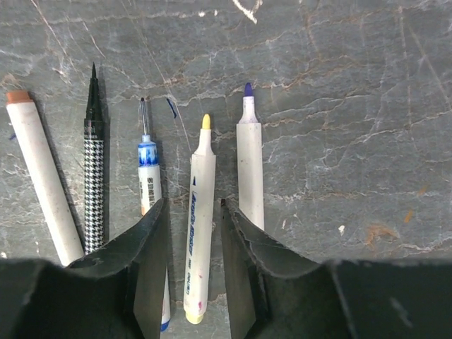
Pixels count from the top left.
Tell me which is closer to the gripper: the pale yellow cap seen at (194, 319) or the brown cap seen at (18, 95). Answer in a sentence. Go with the pale yellow cap.
